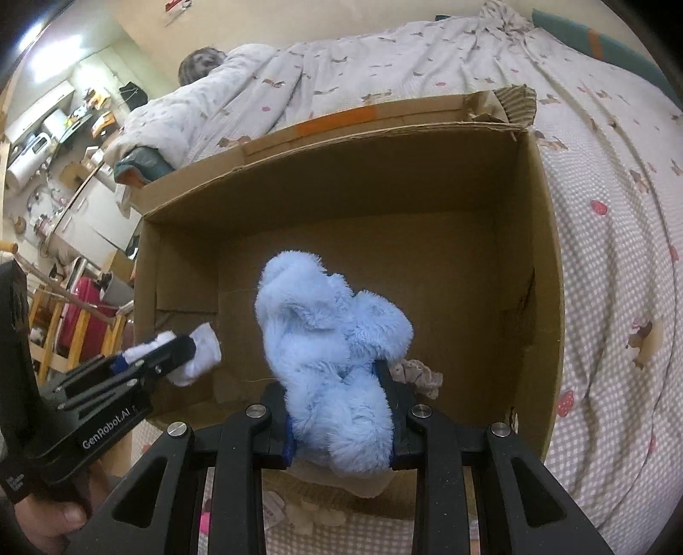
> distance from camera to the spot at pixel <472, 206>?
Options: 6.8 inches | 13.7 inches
6.8 inches
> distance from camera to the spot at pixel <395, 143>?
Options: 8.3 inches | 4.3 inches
4.3 inches
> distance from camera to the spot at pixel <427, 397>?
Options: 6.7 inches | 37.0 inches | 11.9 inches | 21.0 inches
6.7 inches
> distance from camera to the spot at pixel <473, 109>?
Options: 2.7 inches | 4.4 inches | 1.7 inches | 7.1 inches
7.1 inches
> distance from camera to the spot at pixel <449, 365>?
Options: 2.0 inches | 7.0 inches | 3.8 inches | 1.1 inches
7.0 inches
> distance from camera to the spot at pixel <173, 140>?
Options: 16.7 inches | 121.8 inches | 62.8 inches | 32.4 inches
16.7 inches
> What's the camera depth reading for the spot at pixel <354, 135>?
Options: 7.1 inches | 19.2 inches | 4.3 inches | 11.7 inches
4.3 inches
